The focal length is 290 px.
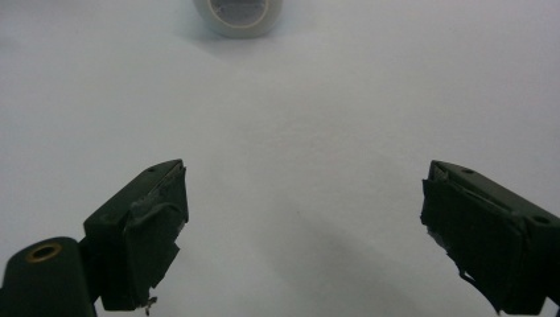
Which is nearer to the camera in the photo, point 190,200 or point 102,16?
point 190,200

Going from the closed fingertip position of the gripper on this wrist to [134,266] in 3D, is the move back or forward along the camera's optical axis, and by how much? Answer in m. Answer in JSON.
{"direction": "back", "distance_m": 0.048}

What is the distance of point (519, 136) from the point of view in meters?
0.167

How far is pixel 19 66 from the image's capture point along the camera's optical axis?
0.193 m

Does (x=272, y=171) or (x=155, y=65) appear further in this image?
(x=155, y=65)

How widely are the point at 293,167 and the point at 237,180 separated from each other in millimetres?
31

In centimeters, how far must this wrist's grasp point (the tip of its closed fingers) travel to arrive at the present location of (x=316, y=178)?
4.1

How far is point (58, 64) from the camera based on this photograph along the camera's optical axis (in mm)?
195

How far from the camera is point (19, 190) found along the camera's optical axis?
5.84 inches

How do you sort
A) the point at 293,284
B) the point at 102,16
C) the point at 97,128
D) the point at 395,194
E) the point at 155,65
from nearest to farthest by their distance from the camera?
the point at 293,284 → the point at 395,194 → the point at 97,128 → the point at 155,65 → the point at 102,16

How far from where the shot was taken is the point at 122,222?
0.205 ft

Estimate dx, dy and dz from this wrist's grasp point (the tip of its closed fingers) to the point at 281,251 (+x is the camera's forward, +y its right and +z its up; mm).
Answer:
(21, -8, -37)

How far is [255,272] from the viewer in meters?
0.129

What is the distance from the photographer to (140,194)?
0.072 meters

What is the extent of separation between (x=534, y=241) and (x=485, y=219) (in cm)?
1.0

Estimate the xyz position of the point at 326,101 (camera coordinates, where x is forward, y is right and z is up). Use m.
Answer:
(0.179, 0.030, 0.036)

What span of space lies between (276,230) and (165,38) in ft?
0.537

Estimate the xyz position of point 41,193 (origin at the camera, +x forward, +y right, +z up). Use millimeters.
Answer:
(148, -123, -18)

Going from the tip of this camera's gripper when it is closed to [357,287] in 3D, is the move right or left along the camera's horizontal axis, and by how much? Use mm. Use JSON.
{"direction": "right", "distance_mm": 25}

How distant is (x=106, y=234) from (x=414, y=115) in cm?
17.0

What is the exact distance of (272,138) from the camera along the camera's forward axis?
0.165m

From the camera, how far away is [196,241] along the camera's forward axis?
0.446 ft

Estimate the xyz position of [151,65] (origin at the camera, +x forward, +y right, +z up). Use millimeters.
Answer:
(195, -88, 63)

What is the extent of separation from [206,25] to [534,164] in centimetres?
23.0

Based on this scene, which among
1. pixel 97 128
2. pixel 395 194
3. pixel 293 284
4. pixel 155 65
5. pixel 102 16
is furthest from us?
pixel 102 16

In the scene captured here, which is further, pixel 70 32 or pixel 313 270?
pixel 70 32

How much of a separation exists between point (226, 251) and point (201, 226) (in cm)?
1.8
